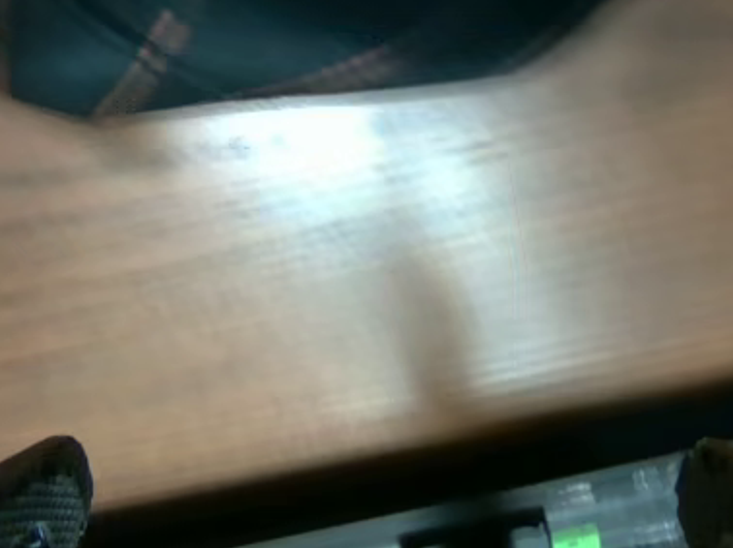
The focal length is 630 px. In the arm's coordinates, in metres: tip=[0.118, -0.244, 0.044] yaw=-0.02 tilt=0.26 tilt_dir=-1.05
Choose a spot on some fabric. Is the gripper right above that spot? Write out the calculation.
Fabric: at (119, 8)
Going straight down, the gripper lands at: (350, 250)
Offset right in the image ≈ -0.035 m
Offset up in the image ≈ 0.053 m
Image right, in the arm's axes = (cos(yaw), sin(yaw)) = (cos(-0.02), sin(-0.02)) = (1.000, -0.020)
Image up, in the arm's axes = (-sin(yaw), cos(yaw)) = (0.020, 1.000)
Move = offset right × image right + offset up × image up = -0.035 × (1.000, -0.020) + 0.053 × (0.020, 1.000) = (-0.034, 0.054) m
Goal = tip + move = (0.118, -0.244) + (-0.034, 0.054) = (0.084, -0.190) m
Distance to move = √((-0.034)² + 0.054²) = 0.064 m
Lined up (within 0.02 m)? 0.064 ≥ 0.02, so no
